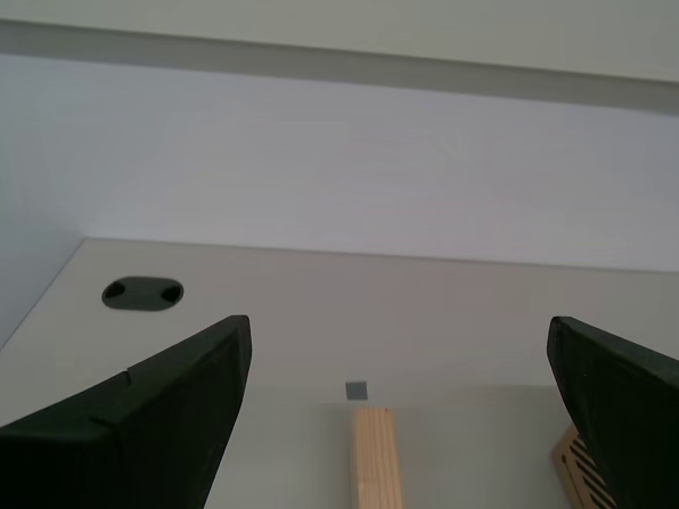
The camera is separated from the surface at column 603, row 440 by eighty-three millimetres.
The z-distance from the camera to the surface at column 48, row 393 is four hundred sixty-five millimetres.
The surface at column 678, row 268 appears at a camera distance of six hundred fifty-three millimetres.
In this image, the depth of the surface at column 89, row 141 is roughly five hundred thirty-five millimetres.
